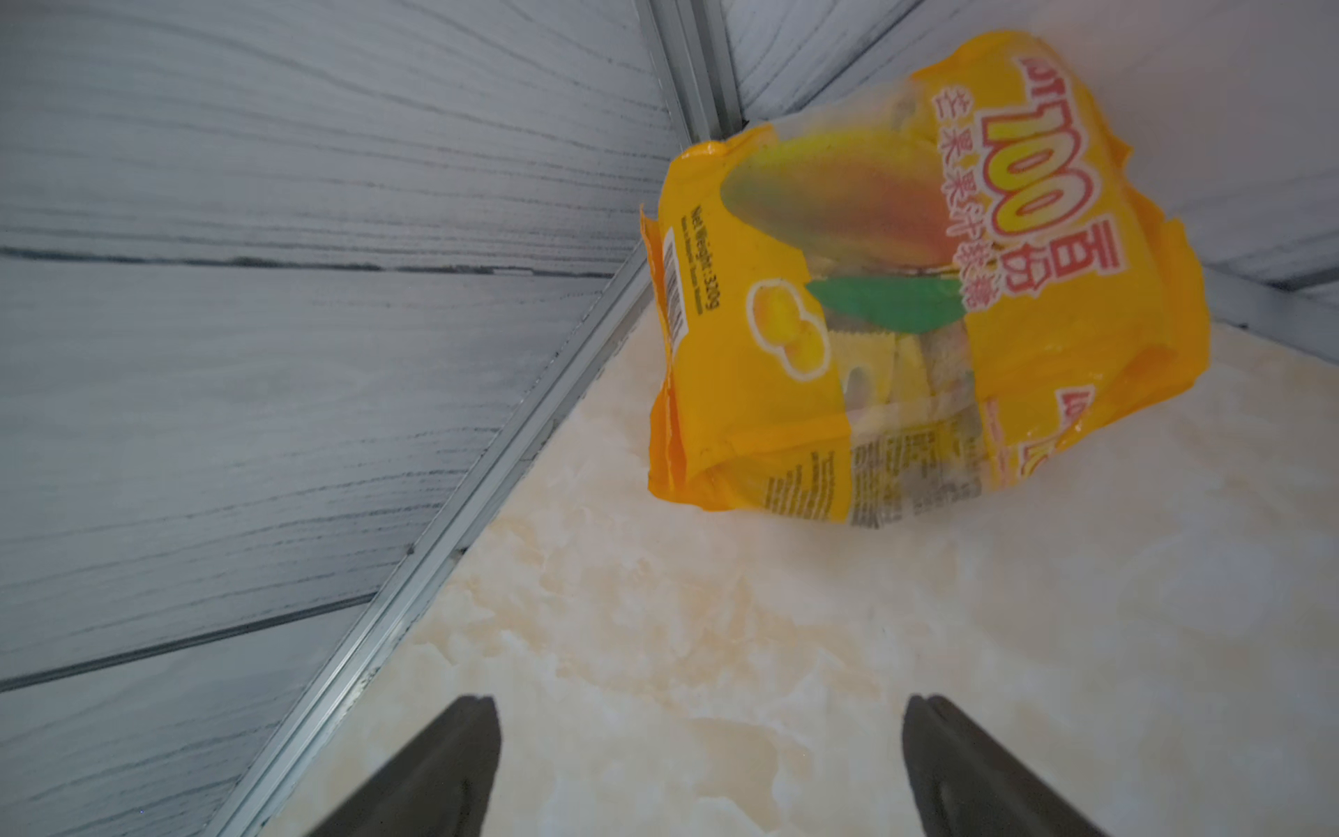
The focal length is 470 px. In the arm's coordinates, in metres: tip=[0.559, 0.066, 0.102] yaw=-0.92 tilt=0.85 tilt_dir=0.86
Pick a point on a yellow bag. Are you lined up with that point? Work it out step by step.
Yellow bag: pixel (927, 291)
Spot straight below the gripper: (743, 673)
Gap right in the picture ~ 0.072 m
Gap up in the picture ~ 0.109 m
Picture right, in the arm's axes = (cos(yaw), sin(yaw)) = (cos(-0.92), sin(-0.92)) = (0.606, -0.796)
Picture up, in the arm's axes = (-sin(yaw), cos(yaw)) = (0.796, 0.606)
Move = gap right * picture right + gap up * picture up = 0.072 * (0.606, -0.796) + 0.109 * (0.796, 0.606) = (0.130, 0.009) m
Target = tip + move = (0.559, 0.066) + (0.130, 0.009) = (0.689, 0.075) m
Distance to move = sqrt(0.130**2 + 0.009**2) = 0.130 m
Lined up (within 0.02 m)? 0.130 >= 0.02, so no
